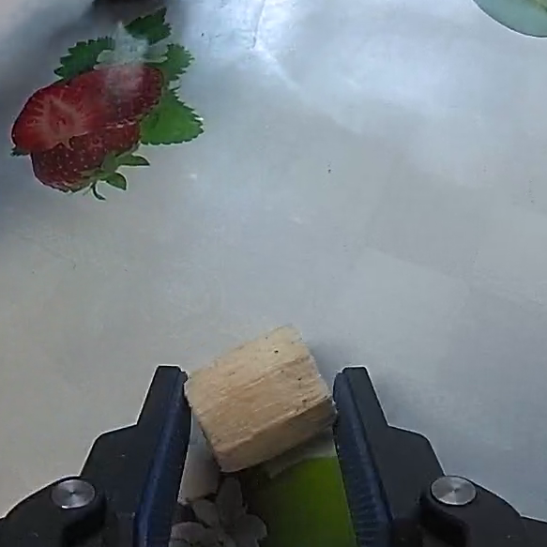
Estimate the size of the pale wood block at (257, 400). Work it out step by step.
True size ≈ 2.5 cm
Endpoints: (202, 427), (318, 372)
Apparent size = √((318 - 202)² + (427 - 372)²) = 128 px
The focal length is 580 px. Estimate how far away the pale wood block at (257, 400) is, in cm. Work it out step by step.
Distance = focal length × true size / apparent size = 580 × 2.5 / 128 = 11.3 cm
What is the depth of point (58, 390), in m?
0.139
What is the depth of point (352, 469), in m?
0.093
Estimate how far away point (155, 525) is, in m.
0.077
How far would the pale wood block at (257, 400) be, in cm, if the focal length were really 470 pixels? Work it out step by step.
Distance = focal length × true size / apparent size = 470 × 2.5 / 128 = 9.2 cm
